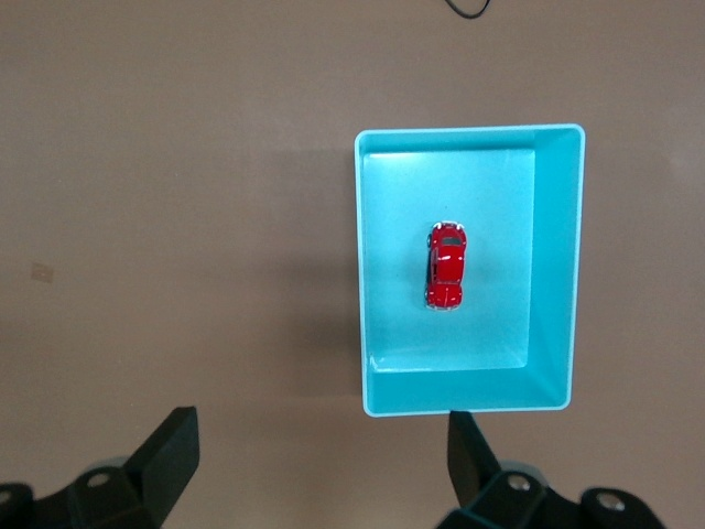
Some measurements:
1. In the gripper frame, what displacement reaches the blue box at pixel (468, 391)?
155 mm right, 137 mm down, 348 mm forward
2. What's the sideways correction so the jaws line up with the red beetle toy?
124 mm right
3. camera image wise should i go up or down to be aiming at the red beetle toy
up
